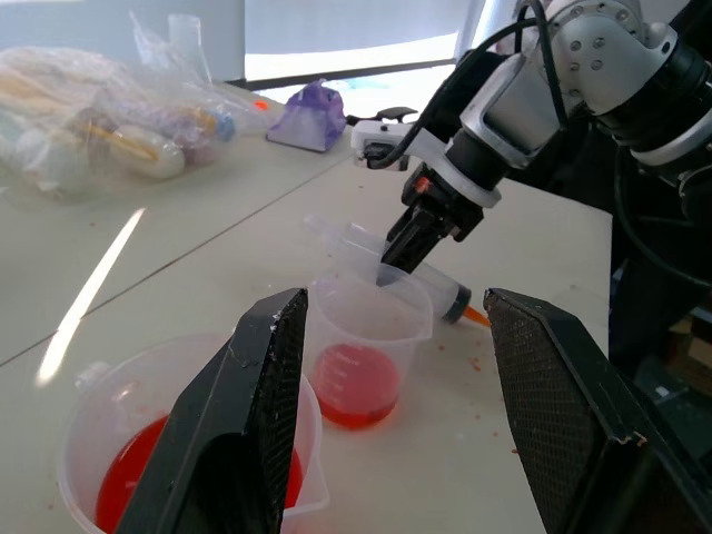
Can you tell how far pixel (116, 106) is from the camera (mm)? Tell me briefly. Pixel (116, 106) lies at roughly 490 millimeters from the camera.
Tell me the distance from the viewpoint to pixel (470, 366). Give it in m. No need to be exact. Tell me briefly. From the lens, pixel (470, 366) is about 0.35 meters away.
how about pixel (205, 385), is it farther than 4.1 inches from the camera no
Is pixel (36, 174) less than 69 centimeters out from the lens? yes
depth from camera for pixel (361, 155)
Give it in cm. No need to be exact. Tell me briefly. In this image, the depth of pixel (361, 155) is roughly 32 centimeters.
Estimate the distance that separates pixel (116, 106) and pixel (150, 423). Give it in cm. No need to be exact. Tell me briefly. As the crow flies, pixel (116, 106) to pixel (150, 423) is 41 centimeters.
